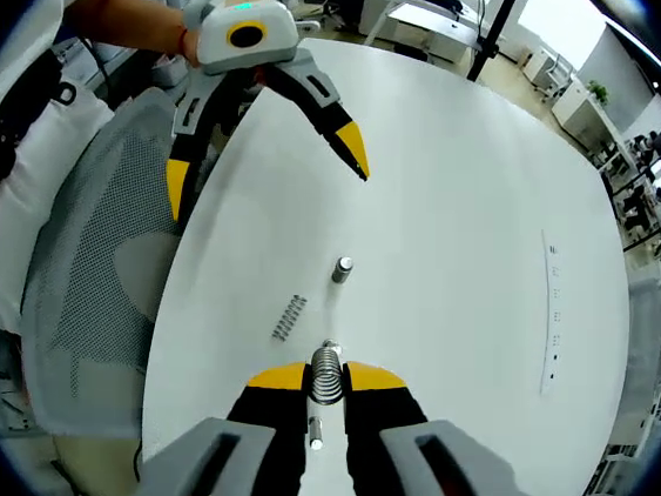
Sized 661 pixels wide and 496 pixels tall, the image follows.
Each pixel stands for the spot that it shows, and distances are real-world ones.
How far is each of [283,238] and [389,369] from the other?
0.195 meters

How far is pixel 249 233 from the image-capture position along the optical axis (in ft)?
0.942

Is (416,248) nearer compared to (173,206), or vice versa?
(173,206)

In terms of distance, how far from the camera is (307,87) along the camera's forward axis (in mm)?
171

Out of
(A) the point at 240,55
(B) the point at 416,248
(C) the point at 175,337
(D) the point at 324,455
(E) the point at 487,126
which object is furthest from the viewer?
(E) the point at 487,126

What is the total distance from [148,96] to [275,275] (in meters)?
0.282

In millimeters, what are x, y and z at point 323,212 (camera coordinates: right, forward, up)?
(-9, 305, 44)

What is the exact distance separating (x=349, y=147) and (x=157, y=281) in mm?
288

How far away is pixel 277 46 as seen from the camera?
0.446ft

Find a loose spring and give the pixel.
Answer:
(289,316)

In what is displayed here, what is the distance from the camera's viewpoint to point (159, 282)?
0.896 feet

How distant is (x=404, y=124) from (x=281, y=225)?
0.280 m

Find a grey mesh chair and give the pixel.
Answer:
[101, 262]

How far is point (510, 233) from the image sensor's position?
1.064 ft

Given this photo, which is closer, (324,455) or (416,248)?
(324,455)

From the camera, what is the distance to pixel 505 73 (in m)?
2.209

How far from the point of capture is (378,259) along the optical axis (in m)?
0.290

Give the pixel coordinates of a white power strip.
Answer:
(554, 309)

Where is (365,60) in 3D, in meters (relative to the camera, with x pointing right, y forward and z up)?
(0.084, 0.457, 0.440)

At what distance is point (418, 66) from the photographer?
478 millimetres
